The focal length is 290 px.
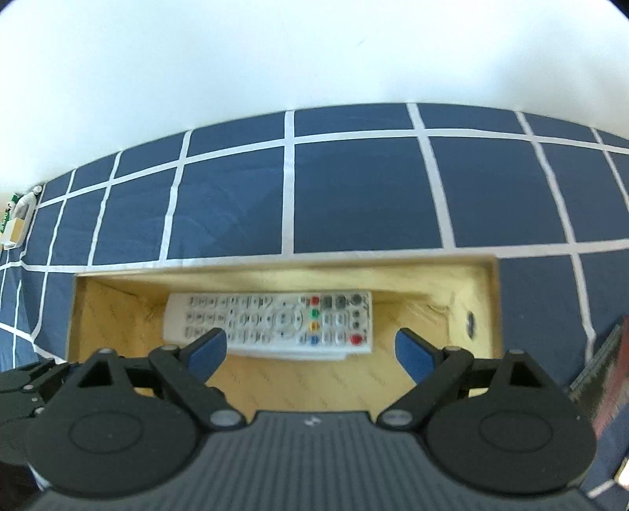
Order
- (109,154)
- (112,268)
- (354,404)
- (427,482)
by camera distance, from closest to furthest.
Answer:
(427,482) < (354,404) < (112,268) < (109,154)

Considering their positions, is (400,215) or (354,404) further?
(400,215)

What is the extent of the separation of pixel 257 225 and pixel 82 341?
21.1 centimetres

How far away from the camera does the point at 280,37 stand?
24.2 centimetres

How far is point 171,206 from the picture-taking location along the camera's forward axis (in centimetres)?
33.7

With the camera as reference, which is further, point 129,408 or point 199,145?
point 199,145

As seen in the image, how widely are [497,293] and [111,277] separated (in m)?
0.27

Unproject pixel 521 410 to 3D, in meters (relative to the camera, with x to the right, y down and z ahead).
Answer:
(0.050, 0.035, 0.049)

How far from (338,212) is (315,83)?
0.545 ft

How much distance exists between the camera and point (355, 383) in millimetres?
227

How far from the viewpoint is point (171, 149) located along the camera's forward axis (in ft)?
1.22

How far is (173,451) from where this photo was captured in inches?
1.66

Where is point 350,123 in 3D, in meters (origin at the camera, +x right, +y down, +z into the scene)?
(0.048, -0.166, 0.318)

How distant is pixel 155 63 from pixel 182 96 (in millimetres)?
65

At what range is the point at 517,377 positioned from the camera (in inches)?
2.80

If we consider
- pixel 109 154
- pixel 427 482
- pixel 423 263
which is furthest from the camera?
pixel 109 154

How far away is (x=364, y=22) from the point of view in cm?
21.8

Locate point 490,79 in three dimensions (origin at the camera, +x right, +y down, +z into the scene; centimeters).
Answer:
(21.6, -22.1, 24.9)

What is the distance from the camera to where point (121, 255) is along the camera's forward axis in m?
0.33

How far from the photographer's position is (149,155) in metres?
0.38

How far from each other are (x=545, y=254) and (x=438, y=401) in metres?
0.27

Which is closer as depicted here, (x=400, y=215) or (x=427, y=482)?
(x=427, y=482)

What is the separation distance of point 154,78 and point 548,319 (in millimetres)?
523
